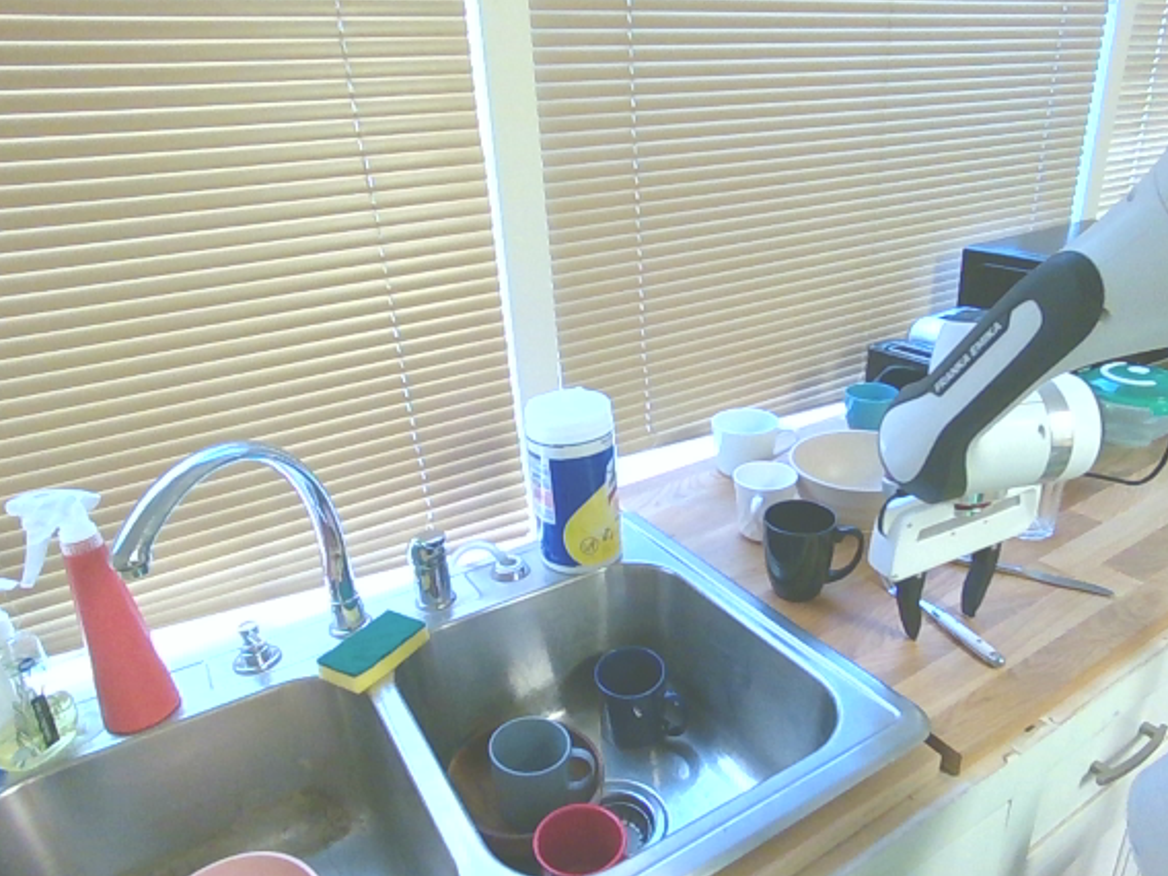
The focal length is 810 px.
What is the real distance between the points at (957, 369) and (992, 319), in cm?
4.7
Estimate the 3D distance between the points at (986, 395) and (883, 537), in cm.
24.6
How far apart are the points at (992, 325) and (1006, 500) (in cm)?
33.0
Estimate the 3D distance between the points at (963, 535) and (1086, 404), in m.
0.208
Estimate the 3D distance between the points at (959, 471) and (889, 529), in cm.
15.7
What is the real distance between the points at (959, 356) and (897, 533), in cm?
23.2
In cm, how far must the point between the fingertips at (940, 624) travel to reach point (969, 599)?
4.3
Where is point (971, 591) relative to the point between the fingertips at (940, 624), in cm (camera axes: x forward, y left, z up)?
0.1, -3.4, 3.6
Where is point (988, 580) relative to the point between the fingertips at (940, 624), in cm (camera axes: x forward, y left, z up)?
-1.2, -4.6, 4.9
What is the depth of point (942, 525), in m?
0.791
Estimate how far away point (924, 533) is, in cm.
78.4
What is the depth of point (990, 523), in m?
0.817
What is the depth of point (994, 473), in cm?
63.5
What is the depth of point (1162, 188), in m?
0.458
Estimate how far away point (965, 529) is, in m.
0.804
